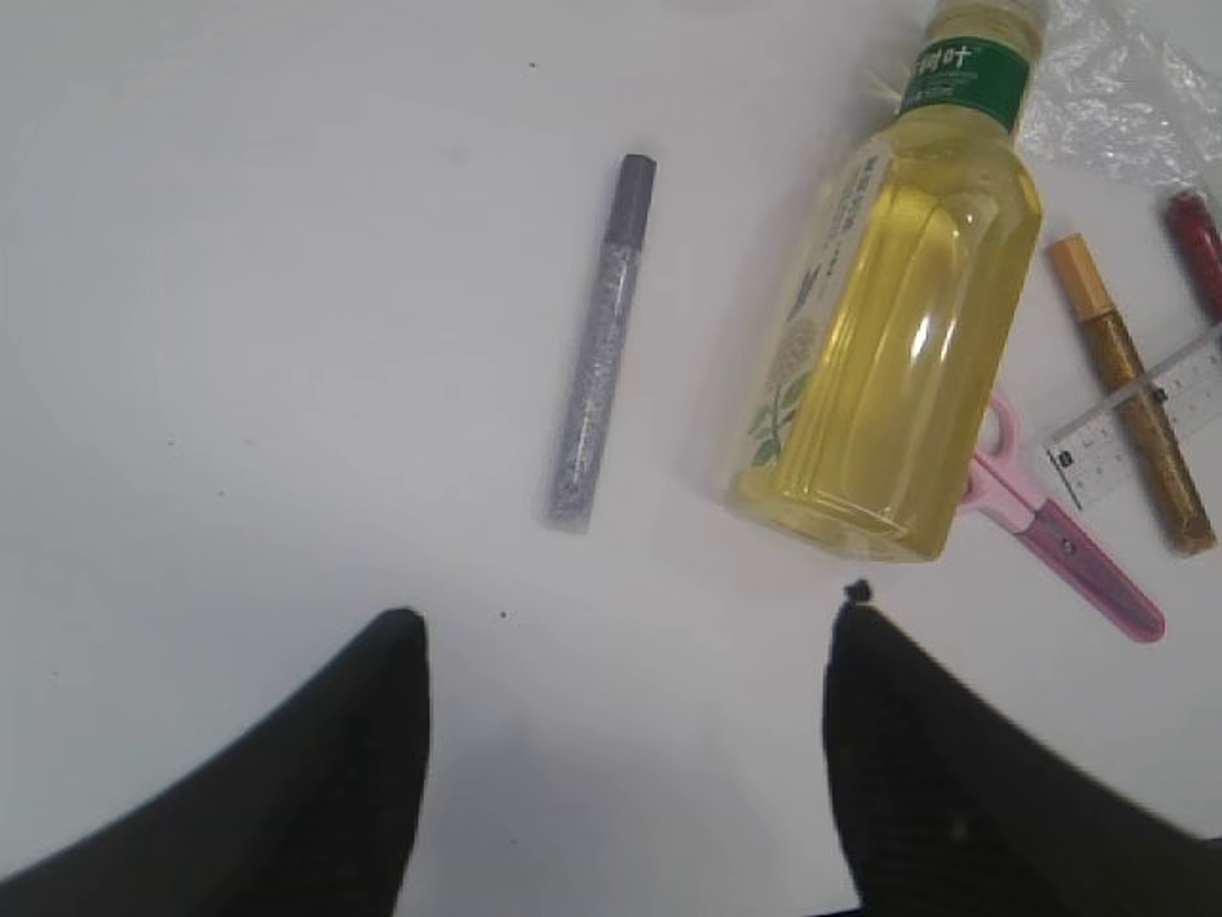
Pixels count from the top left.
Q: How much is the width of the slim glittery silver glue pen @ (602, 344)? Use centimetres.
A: Probably around 1.5 cm.
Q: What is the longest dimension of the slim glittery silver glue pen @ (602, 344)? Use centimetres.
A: I'd guess 12.8 cm.
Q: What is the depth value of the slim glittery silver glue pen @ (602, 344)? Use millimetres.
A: About 305 mm from the camera.
